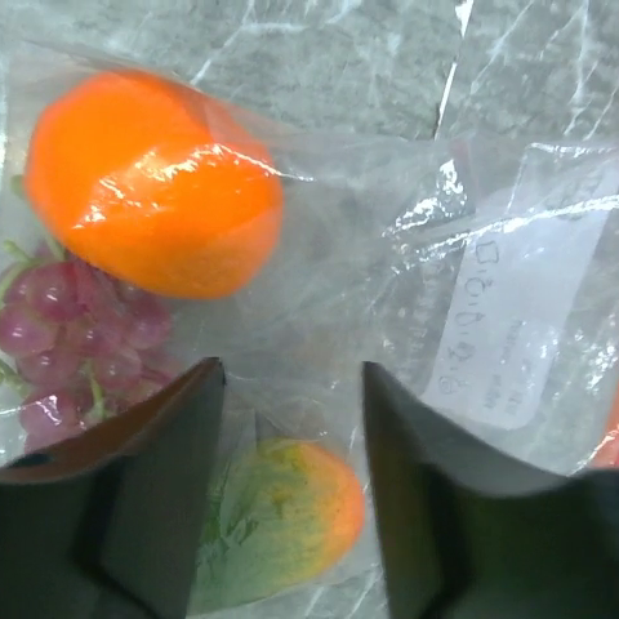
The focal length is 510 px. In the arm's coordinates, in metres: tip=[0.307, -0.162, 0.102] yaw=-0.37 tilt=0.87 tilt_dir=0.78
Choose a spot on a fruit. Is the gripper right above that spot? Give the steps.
Fruit: pixel (146, 177)
Spot straight below the gripper: (213, 331)
Error right in the picture: about -0.037 m
Error up in the picture: about 0.056 m
Picture right, in the arm's axes = (cos(yaw), sin(yaw)) = (cos(-0.37), sin(-0.37)) = (0.932, -0.362)
Picture up, in the arm's axes = (-sin(yaw), cos(yaw)) = (0.362, 0.932)
Move = error right * picture right + error up * picture up = -0.037 * (0.932, -0.362) + 0.056 * (0.362, 0.932) = (-0.014, 0.066) m
New position = tip + move = (0.307, -0.162) + (-0.014, 0.066) = (0.293, -0.096) m
Length of the move = sqrt((-0.014)^2 + 0.066^2) = 0.067 m
Lined up (within 0.02 m)? 0.067 >= 0.02, so no
